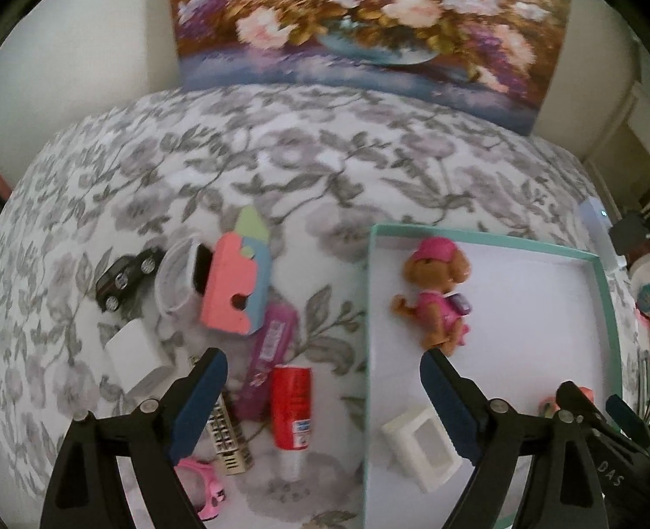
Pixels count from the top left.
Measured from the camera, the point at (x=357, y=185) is 23.2 centimeters away.
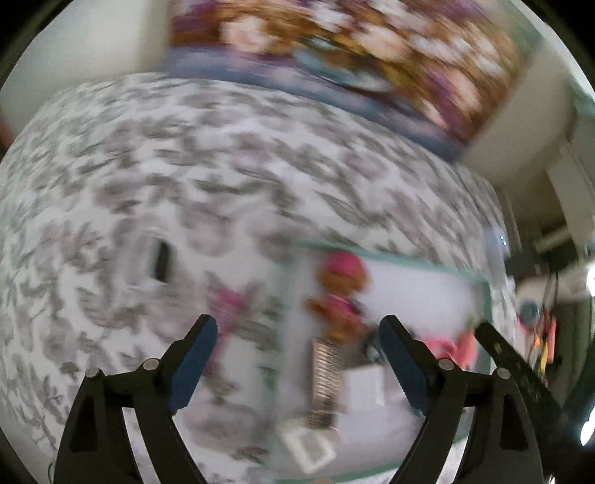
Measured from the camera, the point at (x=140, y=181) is 20.7 centimeters away.
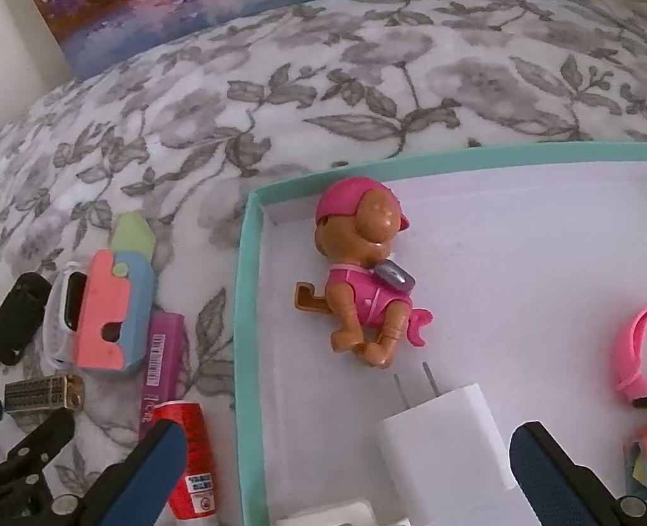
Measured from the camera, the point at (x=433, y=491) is 10.8 centimeters away.
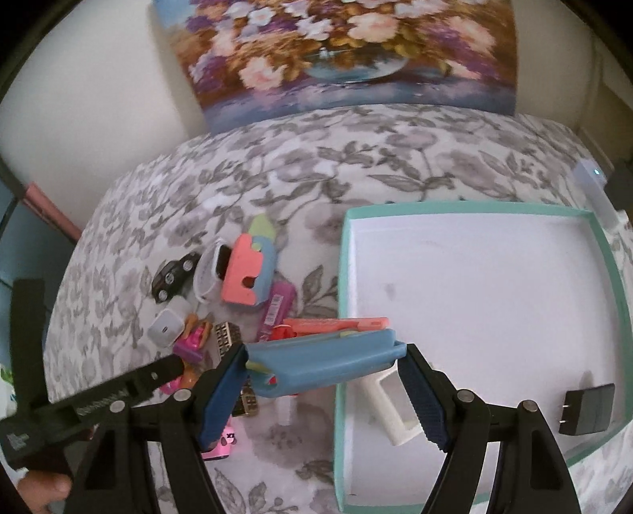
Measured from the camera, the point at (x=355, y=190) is 25.1 centimeters away.
